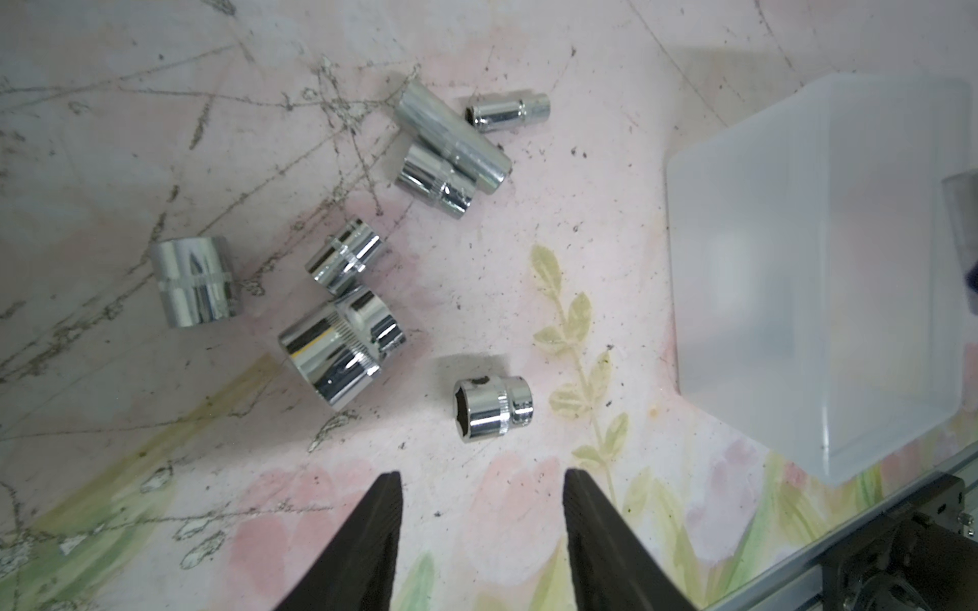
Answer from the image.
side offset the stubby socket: right 0.4 centimeters
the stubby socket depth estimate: 13.6 centimeters
